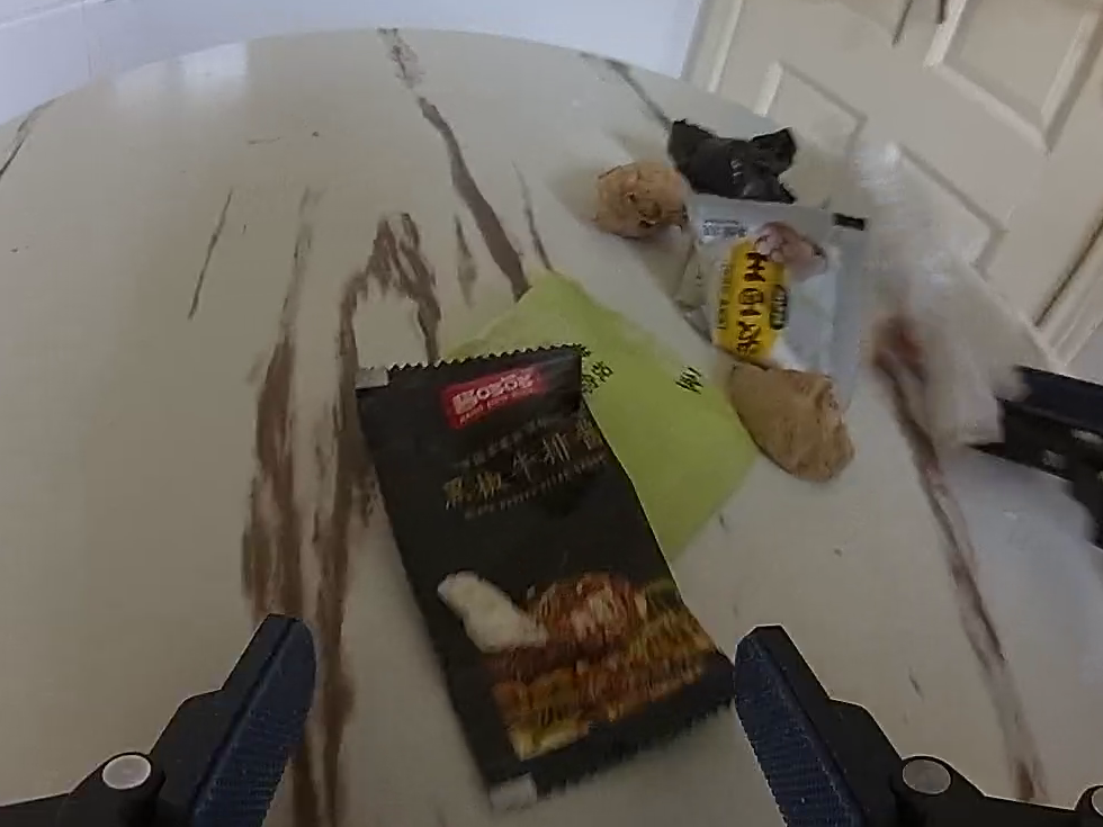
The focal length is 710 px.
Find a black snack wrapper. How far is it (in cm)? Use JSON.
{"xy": [565, 636], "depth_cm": 13.5}
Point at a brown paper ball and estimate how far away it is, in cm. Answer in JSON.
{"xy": [790, 412], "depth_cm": 18.1}
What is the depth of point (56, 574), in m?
0.13
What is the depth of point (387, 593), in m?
0.14
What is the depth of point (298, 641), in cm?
10.8
